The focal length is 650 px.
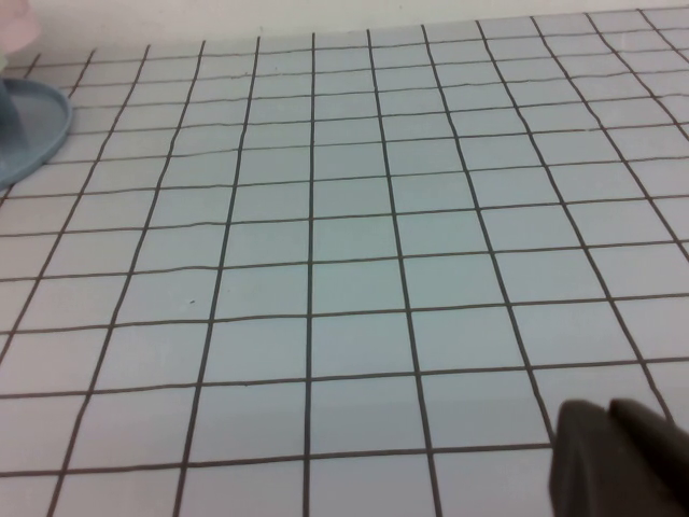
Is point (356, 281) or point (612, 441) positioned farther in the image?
point (356, 281)

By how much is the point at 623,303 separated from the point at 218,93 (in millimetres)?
321

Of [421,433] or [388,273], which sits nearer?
[421,433]

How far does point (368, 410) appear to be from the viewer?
271 mm

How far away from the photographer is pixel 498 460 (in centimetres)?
25.3

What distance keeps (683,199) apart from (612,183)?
39mm

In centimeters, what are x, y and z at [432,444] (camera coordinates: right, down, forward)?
(3.8, 7.0, 25.9)

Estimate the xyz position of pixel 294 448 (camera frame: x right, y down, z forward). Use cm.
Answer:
(-1.7, 7.2, 25.9)

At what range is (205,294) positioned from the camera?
0.326 metres

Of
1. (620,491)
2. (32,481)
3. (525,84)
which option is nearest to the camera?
(620,491)

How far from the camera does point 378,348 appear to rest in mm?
296

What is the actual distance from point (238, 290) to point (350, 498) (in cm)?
12.5

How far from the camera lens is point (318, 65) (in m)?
0.516

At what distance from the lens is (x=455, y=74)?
49.5cm

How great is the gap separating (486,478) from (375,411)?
51 mm

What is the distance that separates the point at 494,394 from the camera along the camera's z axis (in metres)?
0.275

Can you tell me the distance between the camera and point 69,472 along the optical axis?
0.837 ft

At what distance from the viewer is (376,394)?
277 millimetres

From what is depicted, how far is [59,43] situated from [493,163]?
385mm

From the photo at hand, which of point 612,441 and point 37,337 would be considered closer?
point 612,441

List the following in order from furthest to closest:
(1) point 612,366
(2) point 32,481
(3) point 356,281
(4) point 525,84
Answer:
(4) point 525,84
(3) point 356,281
(1) point 612,366
(2) point 32,481

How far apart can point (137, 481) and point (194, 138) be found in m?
0.255

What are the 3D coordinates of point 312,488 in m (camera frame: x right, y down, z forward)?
(-0.009, 0.084, 0.246)
